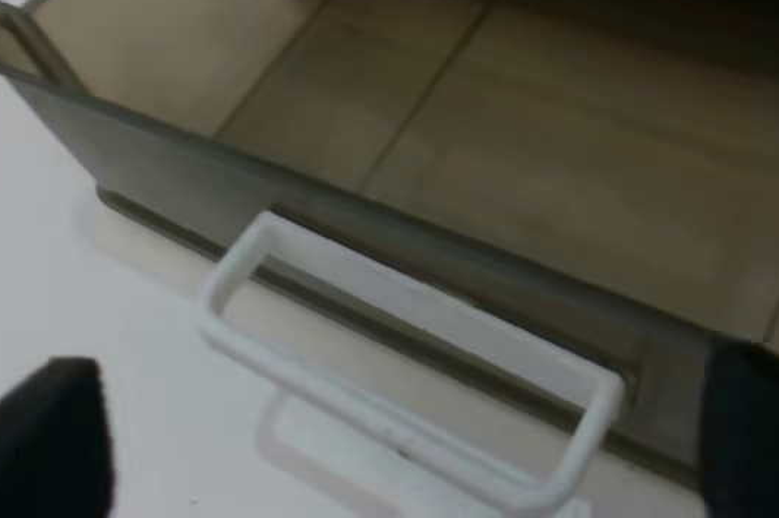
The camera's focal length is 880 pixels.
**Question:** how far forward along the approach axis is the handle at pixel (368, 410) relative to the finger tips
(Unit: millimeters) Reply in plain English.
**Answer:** The forward distance from the fingertips along the gripper's pointing direction to the handle at pixel (368, 410) is 75 millimeters.

